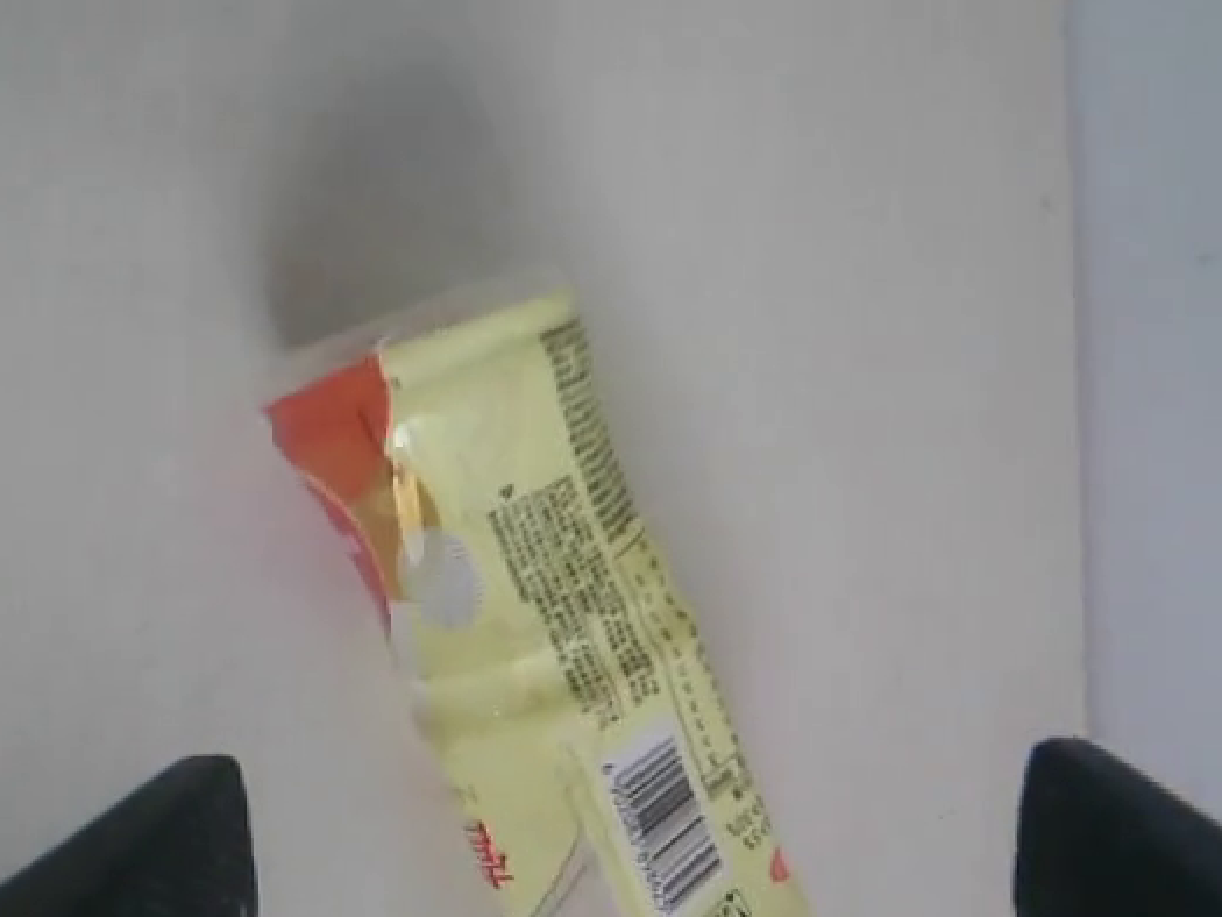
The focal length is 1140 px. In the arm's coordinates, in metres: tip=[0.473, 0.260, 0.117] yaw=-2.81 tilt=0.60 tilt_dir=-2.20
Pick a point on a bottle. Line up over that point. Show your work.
Bottle: at (557, 699)
Where the gripper would land: (279, 650)
Error right in the image ≈ 0.036 m
Error up in the image ≈ -0.004 m
Image right, in the arm's axes = (cos(yaw), sin(yaw)) = (cos(-2.81), sin(-2.81)) = (-0.946, -0.326)
Image up, in the arm's axes = (-sin(yaw), cos(yaw)) = (0.326, -0.946)
Move = error right · image right + error up · image up = 0.036 · (-0.946, -0.326) + (-0.004) · (0.326, -0.946) = (-0.035, -0.008) m
Goal = tip + move = (0.473, 0.260) + (-0.035, -0.008) = (0.438, 0.252) m
Distance to move = √((-0.035)² + (-0.008)²) = 0.036 m
Lined up before moving (within 0.02 m)? 0.036 ≥ 0.02, so no
